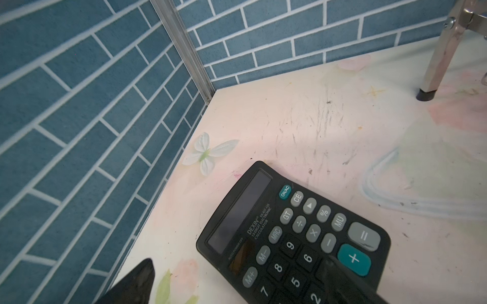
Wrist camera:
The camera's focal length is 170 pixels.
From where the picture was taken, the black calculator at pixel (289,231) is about 0.171 metres away.
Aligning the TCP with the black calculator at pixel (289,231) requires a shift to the right.
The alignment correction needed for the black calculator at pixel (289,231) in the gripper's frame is 0.054 metres right and 0.043 metres down.
